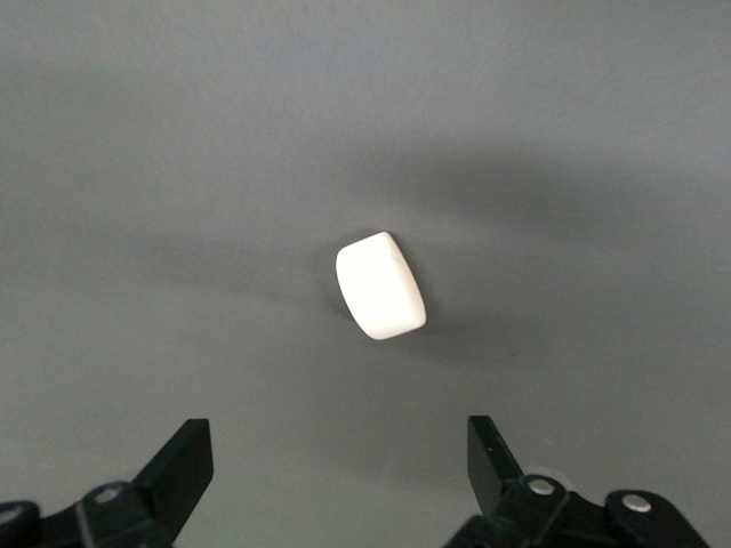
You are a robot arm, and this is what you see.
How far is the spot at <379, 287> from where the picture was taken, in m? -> 0.252
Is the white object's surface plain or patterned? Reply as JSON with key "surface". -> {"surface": "plain"}
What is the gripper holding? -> Nothing, it's empty
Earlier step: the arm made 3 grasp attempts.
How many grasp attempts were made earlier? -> 3 attempts
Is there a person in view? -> No, there is no person in view.
